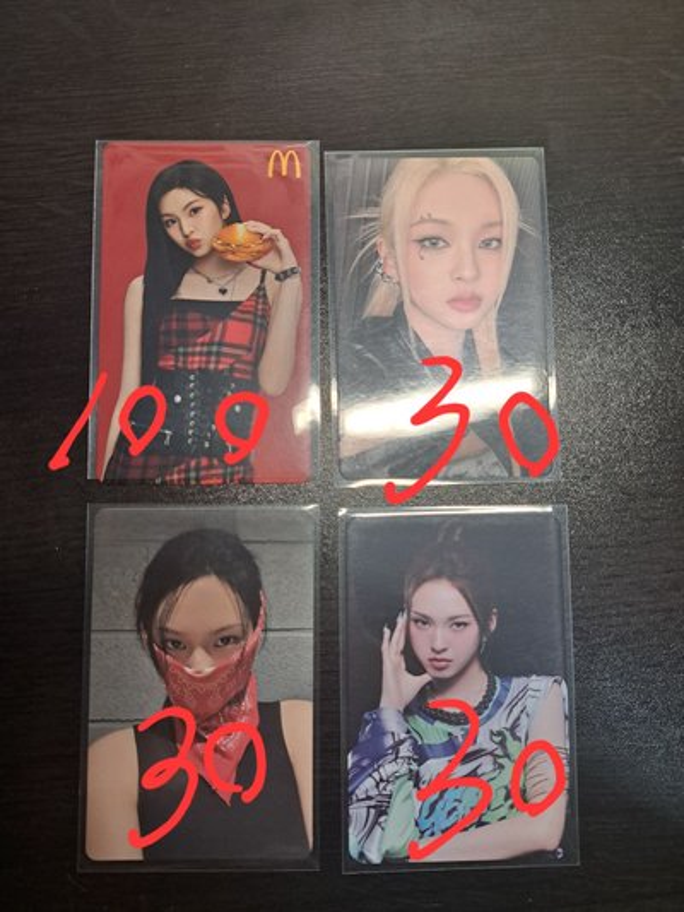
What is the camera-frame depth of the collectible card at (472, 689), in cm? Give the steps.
Edges: (450, 505), (461, 865)
Actual size across the line of sight ≈ 9.1 cm
Size in pixels = √((461 − 450)² + (865 − 505)²) = 360 px
Focal length ≈ 630 px
Distance from the camera = focal length × actual size / size in pixels = 630 × 9.1 / 360 = 15.9 cm
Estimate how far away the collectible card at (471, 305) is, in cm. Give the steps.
Edges: (441, 150), (441, 482)
Actual size across the line of sight ≈ 8.7 cm
Size in pixels = 482 − 150 = 332 px
Distance from the camera = focal length × actual size / size in pixels = 630 × 8.7 / 332 = 16.5 cm
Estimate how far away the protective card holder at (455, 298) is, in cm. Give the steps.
Edges: (440, 151), (440, 482)
Actual size across the line of sight ≈ 8.7 cm
Size in pixels = 482 − 151 = 331 px
Distance from the camera = focal length × actual size / size in pixels = 630 × 8.7 / 331 = 16.6 cm
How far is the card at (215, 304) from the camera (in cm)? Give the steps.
Edges: (204, 141), (204, 484)
Actual size across the line of sight ≈ 8.9 cm
Size in pixels = 484 − 141 = 343 px
Distance from the camera = focal length × actual size / size in pixels = 630 × 8.9 / 343 = 16.3 cm
